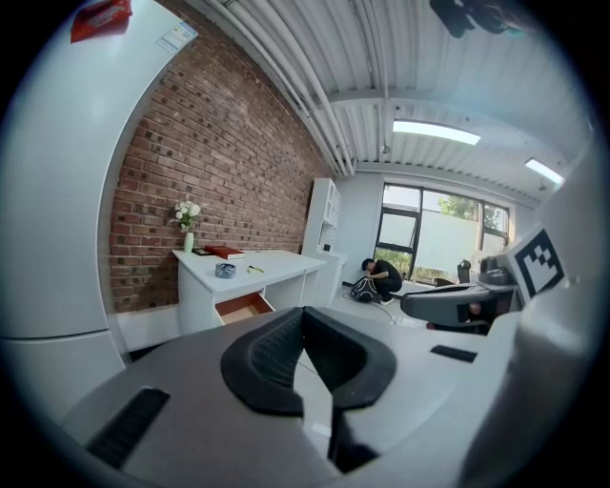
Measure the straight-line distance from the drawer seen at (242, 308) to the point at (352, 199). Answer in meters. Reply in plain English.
Best guess: 3.12 meters.
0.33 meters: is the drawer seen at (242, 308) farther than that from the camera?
yes
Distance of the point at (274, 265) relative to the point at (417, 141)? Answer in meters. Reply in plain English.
Somewhere around 3.04 meters.
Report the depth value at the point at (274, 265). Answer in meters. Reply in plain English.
It's 0.96 meters away.
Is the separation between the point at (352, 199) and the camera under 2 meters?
no
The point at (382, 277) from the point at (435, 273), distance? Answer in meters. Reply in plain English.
1.69 meters or so.
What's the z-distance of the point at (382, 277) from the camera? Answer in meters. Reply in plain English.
Maybe 2.29 meters.
